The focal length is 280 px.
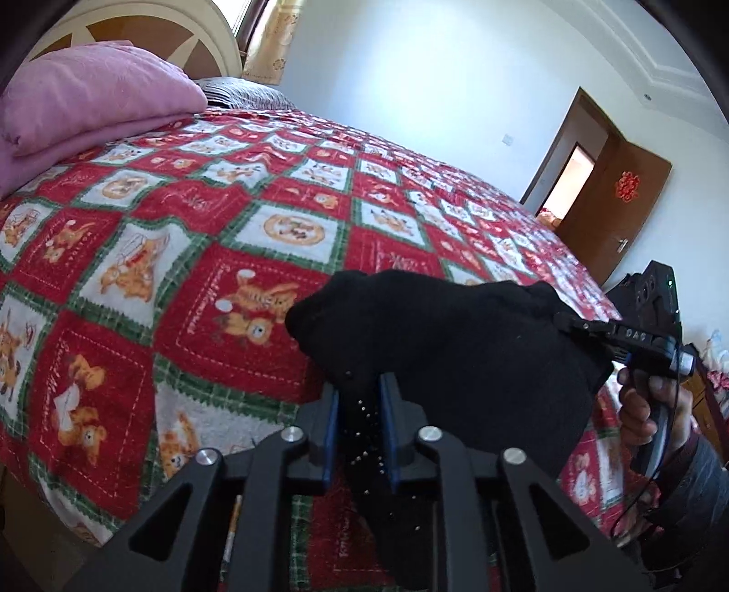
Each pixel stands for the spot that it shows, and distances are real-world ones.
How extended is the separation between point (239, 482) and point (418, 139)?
2470 mm

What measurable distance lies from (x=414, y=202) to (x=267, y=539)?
46.1 cm

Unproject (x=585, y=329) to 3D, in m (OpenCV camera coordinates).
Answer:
(0.202, 0.017, 0.184)

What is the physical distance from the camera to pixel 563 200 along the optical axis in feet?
11.295

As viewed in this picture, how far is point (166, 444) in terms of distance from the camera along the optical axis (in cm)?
9.2

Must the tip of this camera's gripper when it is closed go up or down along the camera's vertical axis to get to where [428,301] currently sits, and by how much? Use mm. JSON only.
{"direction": "up", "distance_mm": 39}

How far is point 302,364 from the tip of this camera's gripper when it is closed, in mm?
31

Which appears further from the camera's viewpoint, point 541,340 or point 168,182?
point 168,182

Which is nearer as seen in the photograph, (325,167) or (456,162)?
(325,167)

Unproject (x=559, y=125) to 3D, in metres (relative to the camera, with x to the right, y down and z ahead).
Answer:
(1.890, -1.720, 1.627)

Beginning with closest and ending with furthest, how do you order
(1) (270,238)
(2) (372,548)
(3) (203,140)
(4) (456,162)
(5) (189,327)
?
(2) (372,548) < (5) (189,327) < (1) (270,238) < (3) (203,140) < (4) (456,162)

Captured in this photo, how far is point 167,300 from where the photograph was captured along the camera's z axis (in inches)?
5.00

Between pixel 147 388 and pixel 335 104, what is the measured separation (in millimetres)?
2391

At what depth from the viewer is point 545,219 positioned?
12.594 ft

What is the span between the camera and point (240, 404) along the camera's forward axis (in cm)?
11.9

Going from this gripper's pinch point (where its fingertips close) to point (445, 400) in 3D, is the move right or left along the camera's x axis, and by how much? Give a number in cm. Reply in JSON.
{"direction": "right", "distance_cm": 4.2}

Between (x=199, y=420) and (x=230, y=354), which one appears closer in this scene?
(x=199, y=420)

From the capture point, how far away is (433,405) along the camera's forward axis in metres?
0.119

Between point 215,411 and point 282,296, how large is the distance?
0.080 metres

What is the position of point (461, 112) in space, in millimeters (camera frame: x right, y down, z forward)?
(873, -1644, 1761)

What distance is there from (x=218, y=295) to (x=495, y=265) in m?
0.373

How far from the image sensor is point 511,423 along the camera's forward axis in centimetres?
12.2

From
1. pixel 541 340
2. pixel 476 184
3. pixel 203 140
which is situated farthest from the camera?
pixel 476 184

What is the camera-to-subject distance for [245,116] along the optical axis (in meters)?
0.600

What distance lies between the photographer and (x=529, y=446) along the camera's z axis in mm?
118

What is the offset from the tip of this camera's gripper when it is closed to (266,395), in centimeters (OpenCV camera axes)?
(-4.3, 0.7, -0.4)

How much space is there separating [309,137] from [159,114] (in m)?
0.359
